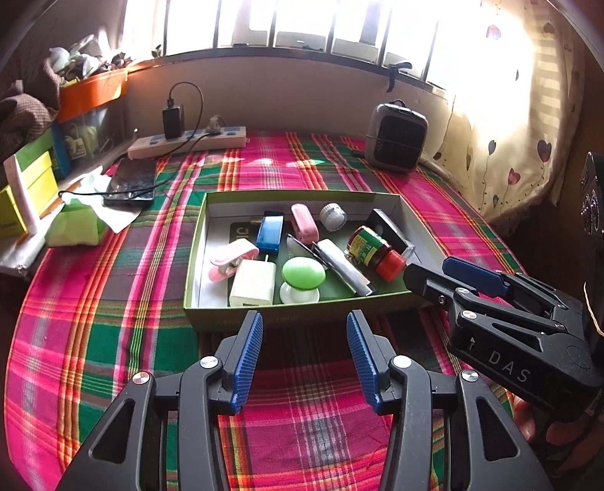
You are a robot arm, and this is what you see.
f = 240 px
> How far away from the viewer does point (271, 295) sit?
Around 0.174 m.
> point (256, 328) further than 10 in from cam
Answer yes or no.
no
